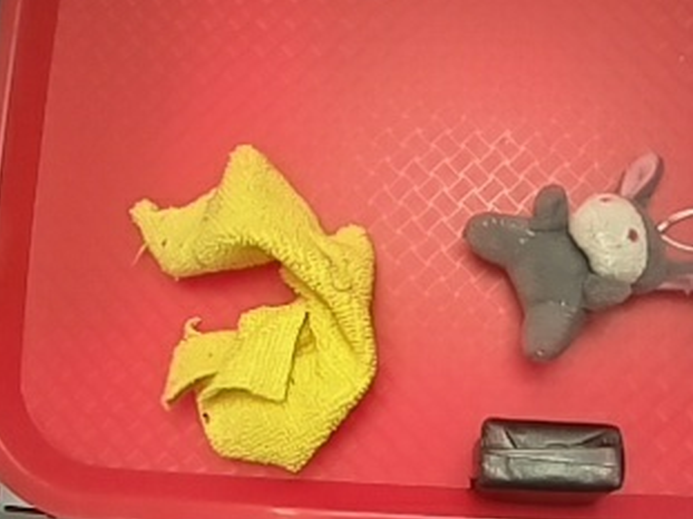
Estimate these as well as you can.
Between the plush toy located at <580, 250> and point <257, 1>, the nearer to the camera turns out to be the plush toy located at <580, 250>.
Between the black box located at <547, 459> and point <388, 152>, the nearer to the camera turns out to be the black box located at <547, 459>.
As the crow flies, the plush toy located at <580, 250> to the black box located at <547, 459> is 7.3 cm.
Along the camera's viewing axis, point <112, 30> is 32.4 cm out.
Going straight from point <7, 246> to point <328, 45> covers 15.2 cm.
